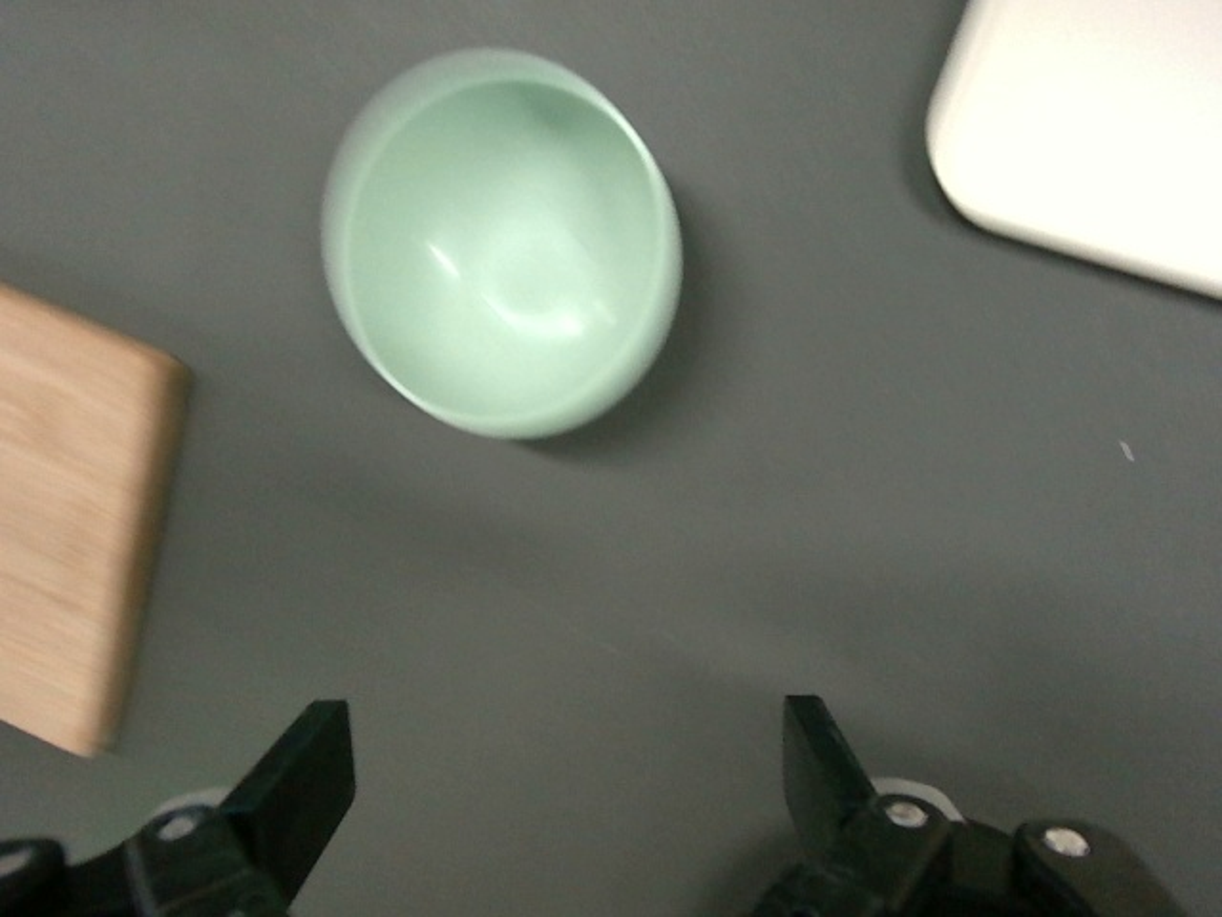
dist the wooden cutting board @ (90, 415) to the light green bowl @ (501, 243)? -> 0.234 m
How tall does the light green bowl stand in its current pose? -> 0.060 m
